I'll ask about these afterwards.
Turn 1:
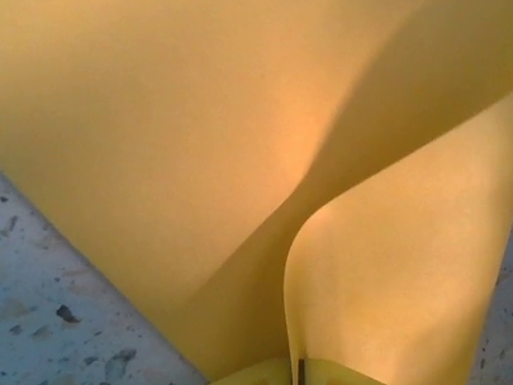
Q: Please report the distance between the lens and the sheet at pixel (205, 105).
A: 3.2 inches
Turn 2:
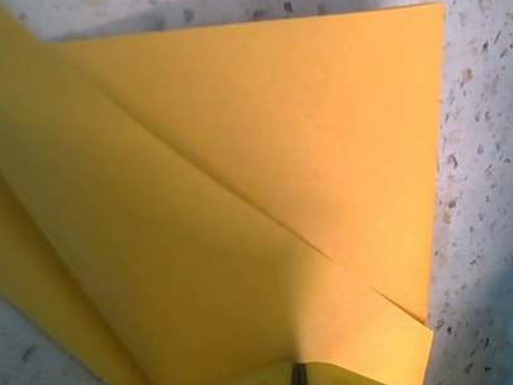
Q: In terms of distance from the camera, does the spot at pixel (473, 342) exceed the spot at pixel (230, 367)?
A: yes
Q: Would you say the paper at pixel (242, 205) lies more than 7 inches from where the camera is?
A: no
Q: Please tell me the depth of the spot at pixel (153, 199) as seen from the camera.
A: 2.6 inches
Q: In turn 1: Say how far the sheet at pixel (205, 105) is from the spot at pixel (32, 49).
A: 1.0 inches
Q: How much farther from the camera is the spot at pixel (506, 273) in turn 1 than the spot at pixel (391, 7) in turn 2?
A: 0.9 inches
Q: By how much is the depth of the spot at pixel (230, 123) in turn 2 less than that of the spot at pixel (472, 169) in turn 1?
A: 1.2 inches
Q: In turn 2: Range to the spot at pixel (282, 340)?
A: 3.4 inches
